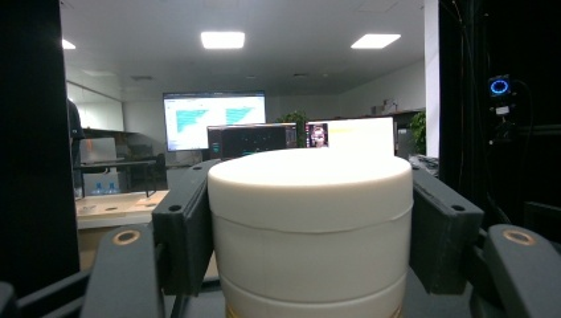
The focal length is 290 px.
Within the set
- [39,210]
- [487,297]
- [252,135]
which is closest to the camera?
[487,297]

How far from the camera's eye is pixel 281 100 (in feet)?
20.343

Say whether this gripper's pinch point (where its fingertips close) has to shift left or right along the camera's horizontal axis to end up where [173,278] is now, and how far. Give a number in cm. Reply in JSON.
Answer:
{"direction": "left", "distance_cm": 3.7}

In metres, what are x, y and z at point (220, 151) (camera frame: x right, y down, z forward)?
(-0.371, -0.048, 1.785)

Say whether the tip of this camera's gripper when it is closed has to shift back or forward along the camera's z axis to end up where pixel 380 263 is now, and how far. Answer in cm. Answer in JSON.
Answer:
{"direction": "back", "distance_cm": 4.8}

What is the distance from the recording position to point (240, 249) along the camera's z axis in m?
0.068

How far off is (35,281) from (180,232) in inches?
51.72

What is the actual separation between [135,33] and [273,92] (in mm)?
3037

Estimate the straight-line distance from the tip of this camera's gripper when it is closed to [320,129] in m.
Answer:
1.660

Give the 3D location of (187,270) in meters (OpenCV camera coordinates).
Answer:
(-0.024, 0.028, 0.073)

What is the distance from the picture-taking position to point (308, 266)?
0.062m

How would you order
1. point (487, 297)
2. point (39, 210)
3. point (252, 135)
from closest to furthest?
point (487, 297) < point (39, 210) < point (252, 135)

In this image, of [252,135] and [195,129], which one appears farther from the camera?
[195,129]

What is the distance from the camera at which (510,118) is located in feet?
3.374

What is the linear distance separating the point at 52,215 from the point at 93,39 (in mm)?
3532

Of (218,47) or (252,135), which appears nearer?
(252,135)

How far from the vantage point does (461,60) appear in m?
1.096

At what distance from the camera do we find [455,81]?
3.647 ft

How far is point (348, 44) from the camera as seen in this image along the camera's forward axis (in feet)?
13.802

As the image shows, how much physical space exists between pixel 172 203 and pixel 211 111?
455.8cm

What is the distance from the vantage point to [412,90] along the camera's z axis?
5.065 metres

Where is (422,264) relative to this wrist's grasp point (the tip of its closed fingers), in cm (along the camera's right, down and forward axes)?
(3.0, 2.2, -3.3)

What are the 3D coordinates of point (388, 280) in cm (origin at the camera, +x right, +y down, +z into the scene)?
(2.6, 2.9, 6.9)

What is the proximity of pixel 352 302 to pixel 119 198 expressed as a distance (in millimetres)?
1875

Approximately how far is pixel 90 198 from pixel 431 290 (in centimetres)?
205.9

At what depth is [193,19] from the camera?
11.043 feet
